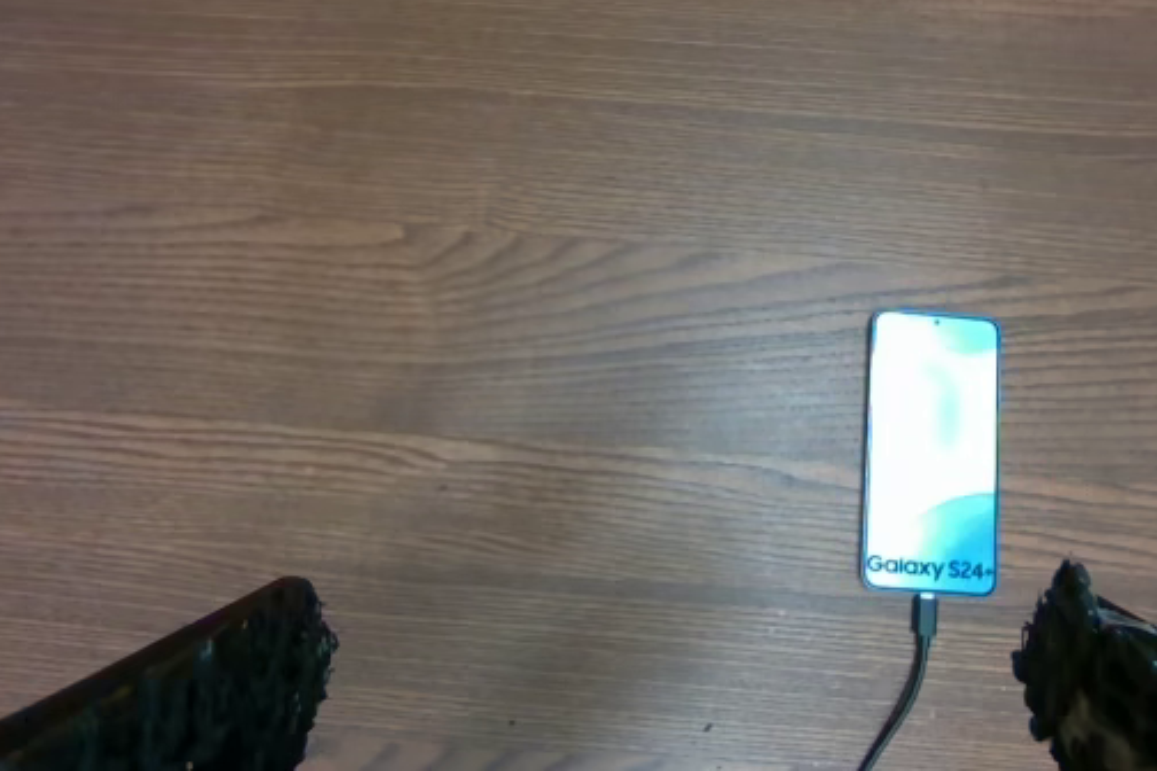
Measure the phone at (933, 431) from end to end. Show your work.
Actual size ~ 15.8 cm
Endpoints: (928, 591), (937, 312)
Size in pixels = sqrt((937 - 928)**2 + (591 - 312)**2) = 279 px
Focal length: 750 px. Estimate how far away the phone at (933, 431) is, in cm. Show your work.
Distance = focal length * actual size / size in pixels = 750 * 15.8 / 279 = 42.5 cm
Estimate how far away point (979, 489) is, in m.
0.419
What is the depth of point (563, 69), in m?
0.460
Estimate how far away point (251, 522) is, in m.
0.407
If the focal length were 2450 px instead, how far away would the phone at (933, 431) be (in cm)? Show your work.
Distance = focal length * actual size / size in pixels = 2450 * 15.8 / 279 = 138.7 cm
